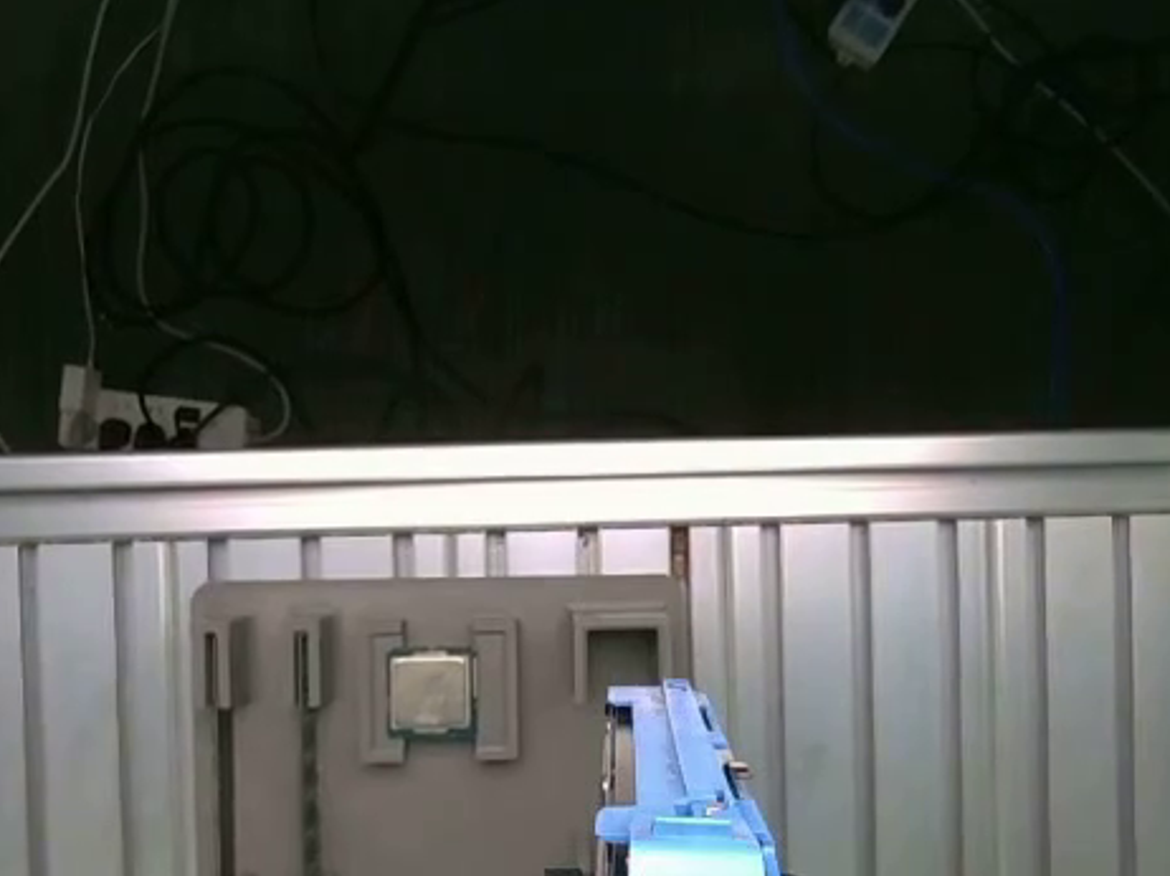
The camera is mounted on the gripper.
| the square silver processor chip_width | 3.3 centimeters |
